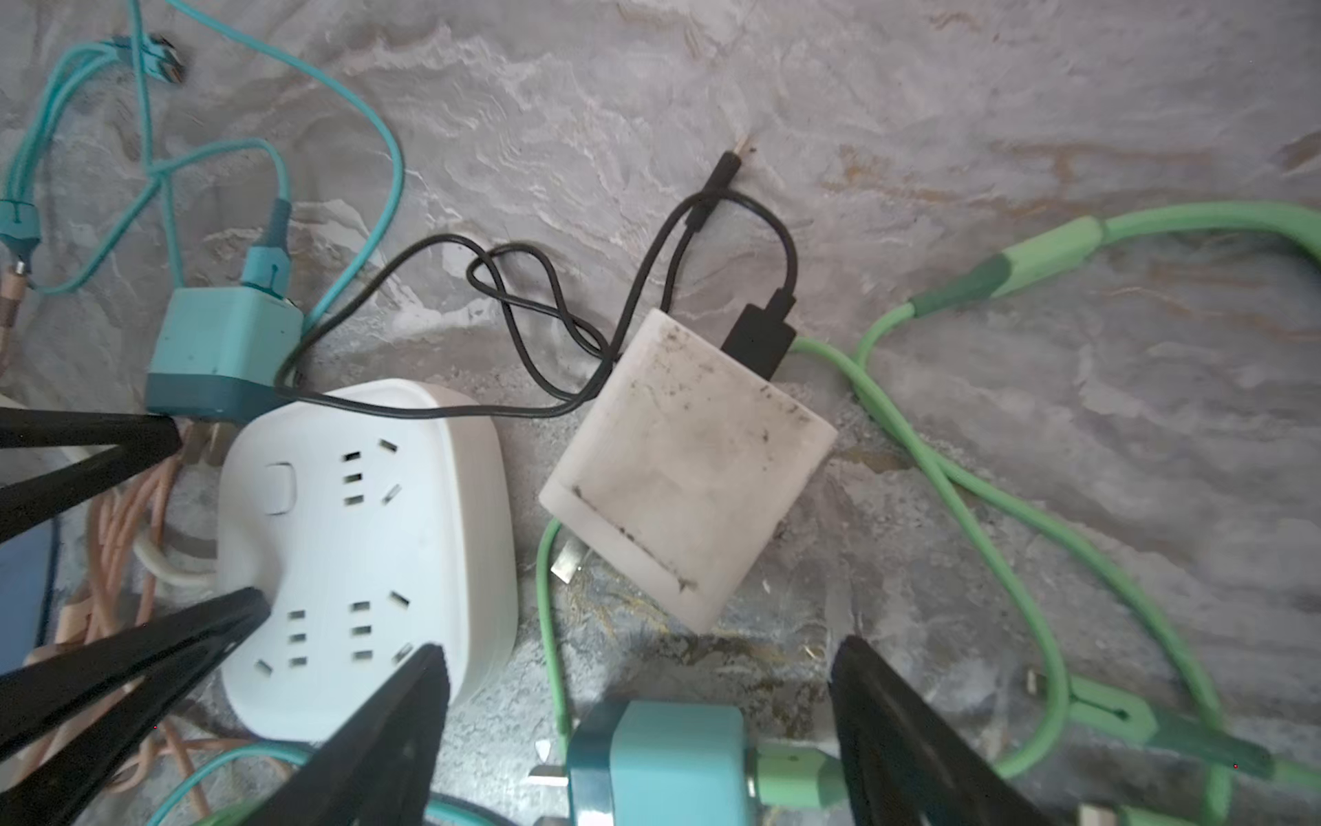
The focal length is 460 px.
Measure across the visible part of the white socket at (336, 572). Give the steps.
Real span ≈ 10.2 cm
Opposite edges: (215, 577), (516, 566)
Span in the image = √((516 - 215)² + (577 - 566)²) = 301 px
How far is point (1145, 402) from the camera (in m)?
0.11
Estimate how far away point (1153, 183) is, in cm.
11.8
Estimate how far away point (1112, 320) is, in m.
0.12
